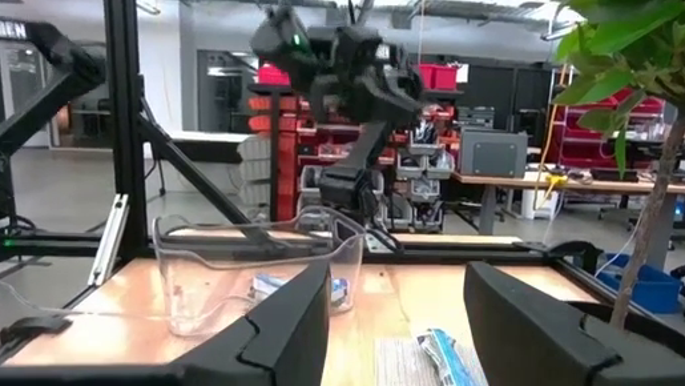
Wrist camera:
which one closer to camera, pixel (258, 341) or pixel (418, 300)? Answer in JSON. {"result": "pixel (258, 341)"}
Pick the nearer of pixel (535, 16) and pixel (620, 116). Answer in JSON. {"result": "pixel (620, 116)"}
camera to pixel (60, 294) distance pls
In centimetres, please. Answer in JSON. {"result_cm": 61.4}
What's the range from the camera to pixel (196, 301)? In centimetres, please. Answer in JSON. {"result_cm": 54.9}
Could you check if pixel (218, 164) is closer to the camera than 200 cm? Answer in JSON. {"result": false}
